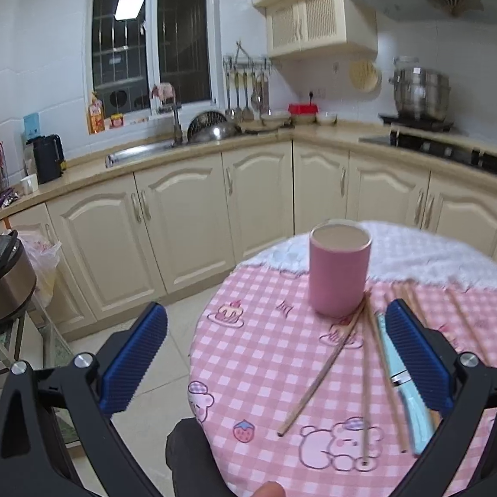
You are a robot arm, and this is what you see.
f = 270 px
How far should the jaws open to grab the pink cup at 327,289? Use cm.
7.4 centimetres
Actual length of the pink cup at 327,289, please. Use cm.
13.5 centimetres
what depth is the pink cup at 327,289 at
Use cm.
33.1 centimetres
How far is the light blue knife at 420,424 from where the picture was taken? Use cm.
18.1 centimetres
